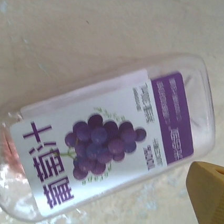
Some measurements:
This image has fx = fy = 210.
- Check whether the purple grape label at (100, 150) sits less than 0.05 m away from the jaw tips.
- yes
